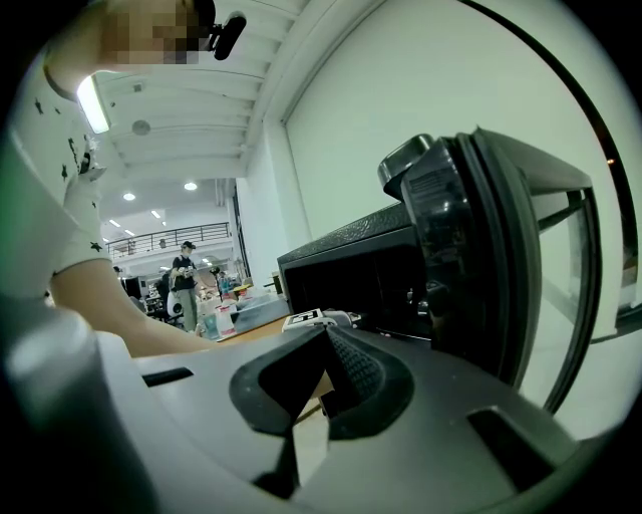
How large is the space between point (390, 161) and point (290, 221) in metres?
1.207

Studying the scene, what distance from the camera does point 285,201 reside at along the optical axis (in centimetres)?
121.7

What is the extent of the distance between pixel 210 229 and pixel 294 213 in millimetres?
5419

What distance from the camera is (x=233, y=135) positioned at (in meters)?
1.557

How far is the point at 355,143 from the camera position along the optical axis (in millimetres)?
737

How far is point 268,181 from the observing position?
4.394ft

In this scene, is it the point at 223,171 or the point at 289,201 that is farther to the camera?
the point at 223,171

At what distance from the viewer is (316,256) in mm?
219

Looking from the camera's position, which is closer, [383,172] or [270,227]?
[383,172]

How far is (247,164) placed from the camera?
200.7 centimetres

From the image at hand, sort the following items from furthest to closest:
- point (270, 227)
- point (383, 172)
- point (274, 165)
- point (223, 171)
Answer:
point (223, 171), point (270, 227), point (274, 165), point (383, 172)

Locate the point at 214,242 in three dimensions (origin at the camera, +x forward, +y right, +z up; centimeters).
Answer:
(487.8, -405.0, 39.6)

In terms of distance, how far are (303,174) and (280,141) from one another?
1.703ft

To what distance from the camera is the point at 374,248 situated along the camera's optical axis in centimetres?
12.8

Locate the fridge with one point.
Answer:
(351, 260)

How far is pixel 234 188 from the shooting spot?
15.872ft

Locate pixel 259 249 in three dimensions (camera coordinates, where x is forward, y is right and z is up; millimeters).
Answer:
(1951, -871, 50)

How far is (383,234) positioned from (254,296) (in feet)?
6.922
